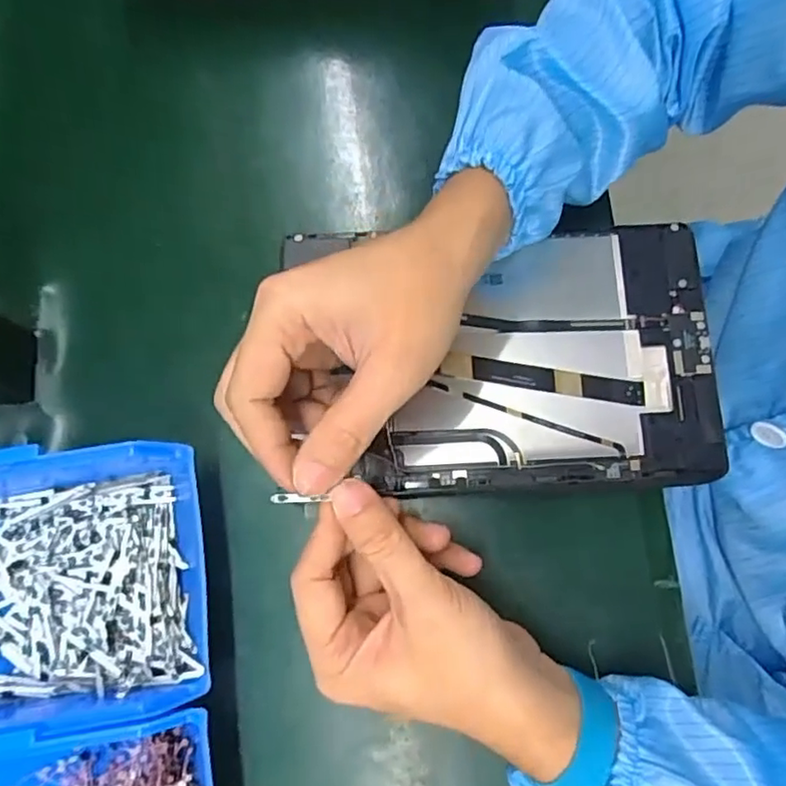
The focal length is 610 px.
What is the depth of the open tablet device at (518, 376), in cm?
34.5
